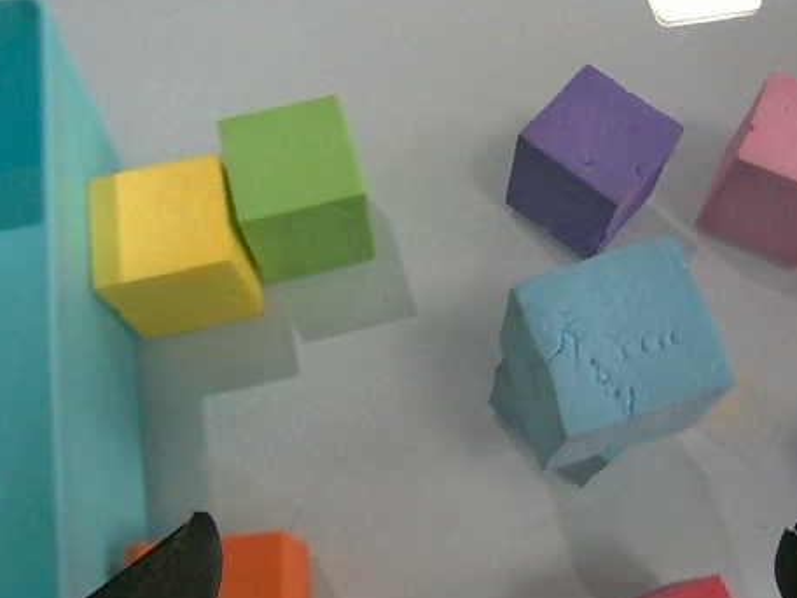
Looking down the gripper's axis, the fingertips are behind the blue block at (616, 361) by 13.4 cm.
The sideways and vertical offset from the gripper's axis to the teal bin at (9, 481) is 21.1 cm to the left and 13.3 cm down.
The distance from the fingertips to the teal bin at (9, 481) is 31.4 cm.
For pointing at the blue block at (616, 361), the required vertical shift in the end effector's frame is down.
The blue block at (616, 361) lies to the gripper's right.
